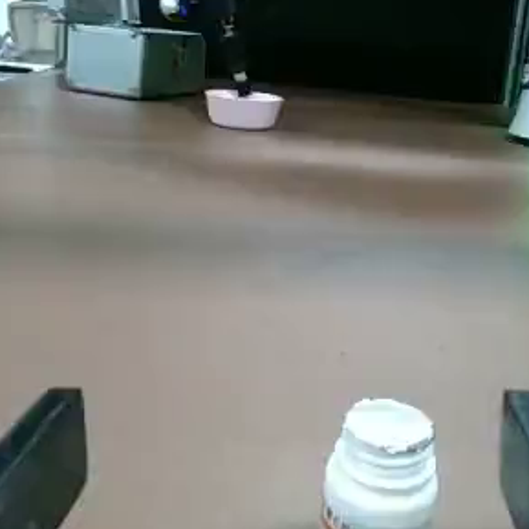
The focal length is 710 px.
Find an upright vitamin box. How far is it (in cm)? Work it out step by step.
Pixel: (377, 500)
Opposite edges: (323, 495), (434, 507)
Apparent size = √((434 - 323)² + (507 - 495)²) = 112 px
True size ≈ 3.2 cm
Depth = focal length × true size / apparent size = 710 × 3.2 / 112 = 20.3 cm
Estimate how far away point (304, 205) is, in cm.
66.0
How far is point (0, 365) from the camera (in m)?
0.323
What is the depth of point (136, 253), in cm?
48.9
